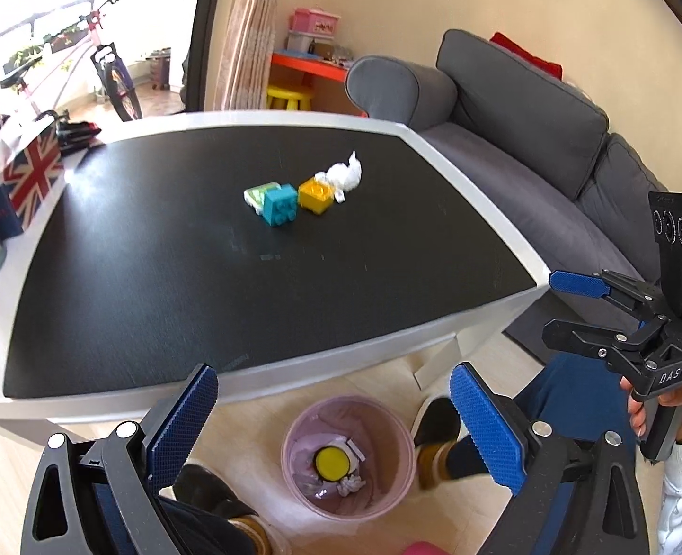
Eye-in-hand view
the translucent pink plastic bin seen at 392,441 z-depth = 45 centimeters.
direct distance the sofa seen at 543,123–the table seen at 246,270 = 120 centimeters.
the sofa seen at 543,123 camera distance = 81 centimeters.
